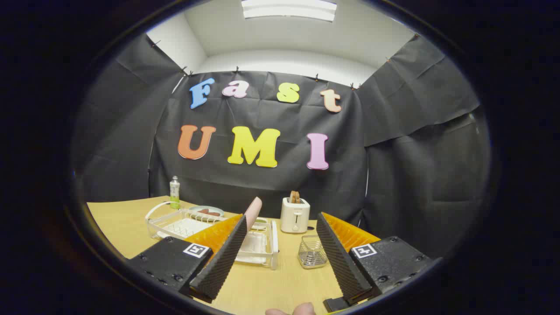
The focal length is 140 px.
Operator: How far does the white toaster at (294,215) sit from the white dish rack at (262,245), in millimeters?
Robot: 227
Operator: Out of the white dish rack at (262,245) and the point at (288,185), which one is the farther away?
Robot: point at (288,185)
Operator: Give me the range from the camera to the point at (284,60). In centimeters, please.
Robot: 110.8
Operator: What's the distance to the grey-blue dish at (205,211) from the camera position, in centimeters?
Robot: 65.5
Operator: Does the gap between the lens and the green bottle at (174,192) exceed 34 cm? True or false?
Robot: True.
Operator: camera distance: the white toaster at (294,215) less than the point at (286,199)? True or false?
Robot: True.
